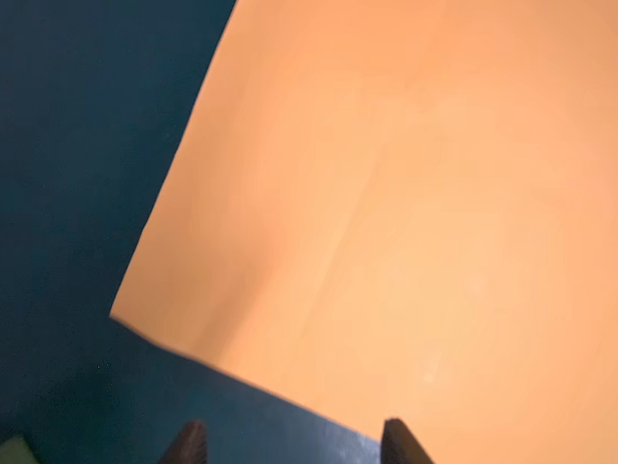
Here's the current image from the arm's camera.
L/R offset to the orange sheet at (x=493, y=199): 9 centimeters right
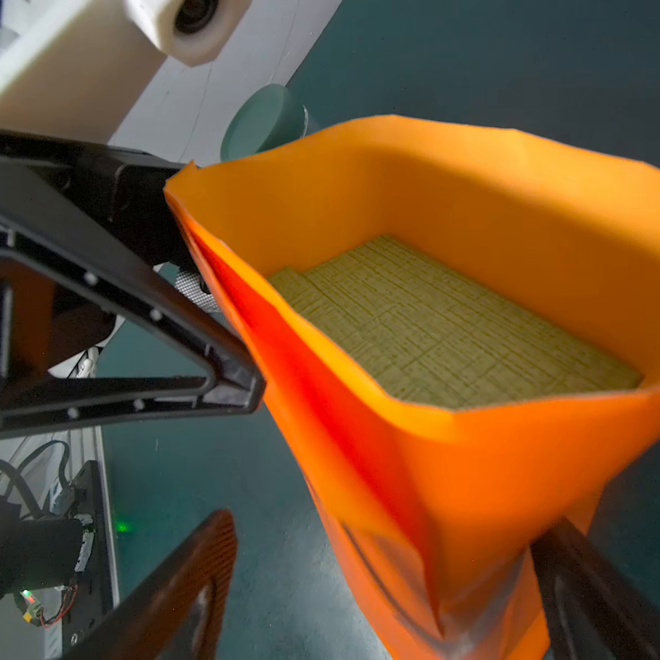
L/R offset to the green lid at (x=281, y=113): 7 centimeters left
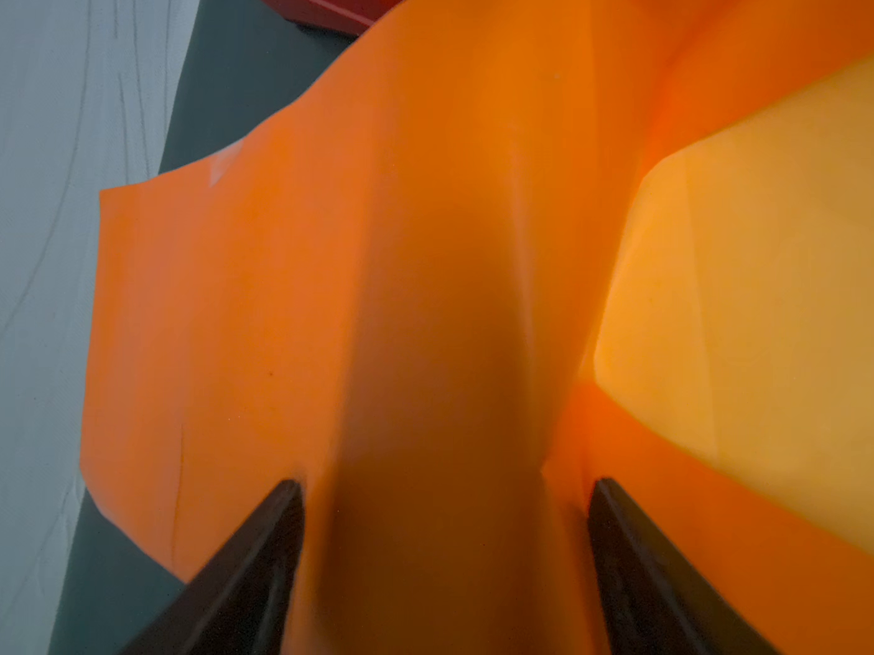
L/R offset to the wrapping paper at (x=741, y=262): 8 centimeters right
